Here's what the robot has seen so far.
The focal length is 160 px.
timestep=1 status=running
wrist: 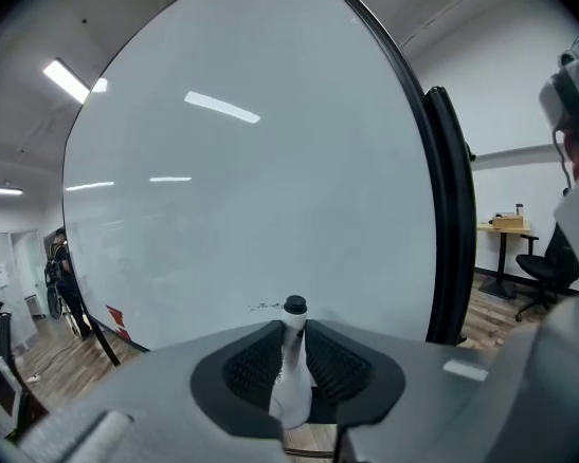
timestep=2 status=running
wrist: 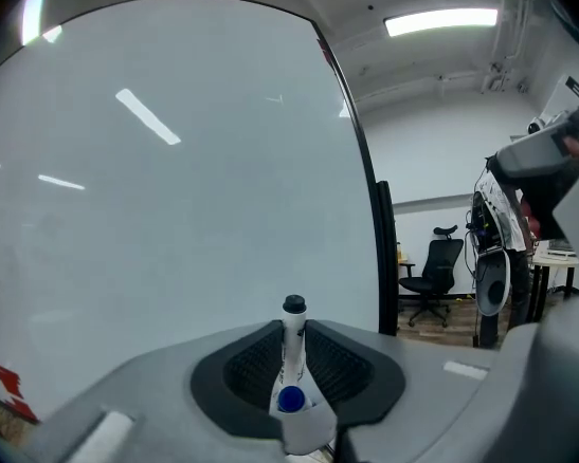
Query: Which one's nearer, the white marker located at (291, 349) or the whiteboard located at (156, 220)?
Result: white marker
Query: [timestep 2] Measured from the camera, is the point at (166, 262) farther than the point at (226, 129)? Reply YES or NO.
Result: NO.
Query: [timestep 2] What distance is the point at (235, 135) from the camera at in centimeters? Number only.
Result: 16.1
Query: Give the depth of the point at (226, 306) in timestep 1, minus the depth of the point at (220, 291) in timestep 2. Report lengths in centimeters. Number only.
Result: 3.3
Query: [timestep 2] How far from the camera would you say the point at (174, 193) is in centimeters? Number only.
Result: 13.2
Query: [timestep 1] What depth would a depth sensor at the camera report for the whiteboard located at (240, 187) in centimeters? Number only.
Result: 14.9
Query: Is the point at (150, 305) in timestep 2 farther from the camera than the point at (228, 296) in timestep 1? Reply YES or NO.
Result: NO.
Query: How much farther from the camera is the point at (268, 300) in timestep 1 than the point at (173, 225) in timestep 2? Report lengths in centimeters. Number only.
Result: 3.0
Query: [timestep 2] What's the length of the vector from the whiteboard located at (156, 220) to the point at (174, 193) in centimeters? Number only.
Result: 3.0
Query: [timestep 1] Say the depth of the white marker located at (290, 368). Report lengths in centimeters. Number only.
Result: 10.4
